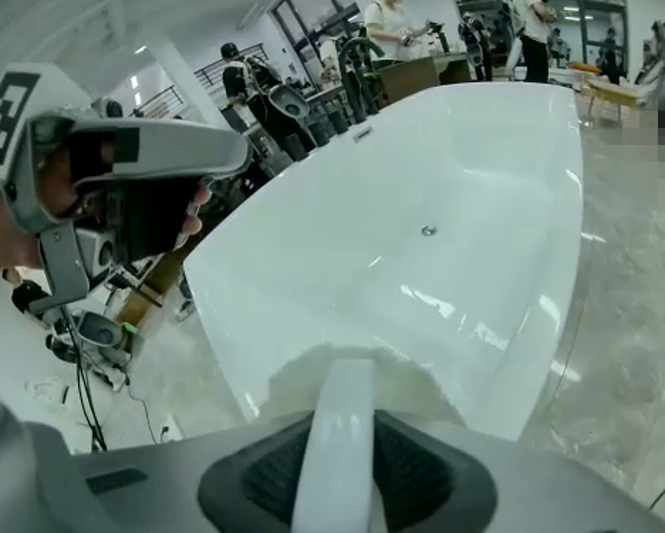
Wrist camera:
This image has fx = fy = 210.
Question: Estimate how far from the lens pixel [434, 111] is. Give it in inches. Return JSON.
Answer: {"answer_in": 36.7}

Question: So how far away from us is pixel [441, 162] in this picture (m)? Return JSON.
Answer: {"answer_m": 1.042}

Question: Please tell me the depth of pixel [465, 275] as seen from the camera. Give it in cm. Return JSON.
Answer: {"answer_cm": 63.9}

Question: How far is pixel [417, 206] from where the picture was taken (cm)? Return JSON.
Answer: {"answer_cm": 97.4}

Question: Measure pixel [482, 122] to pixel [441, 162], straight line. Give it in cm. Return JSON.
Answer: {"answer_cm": 29.7}

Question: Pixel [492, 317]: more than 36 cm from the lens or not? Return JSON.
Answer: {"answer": true}

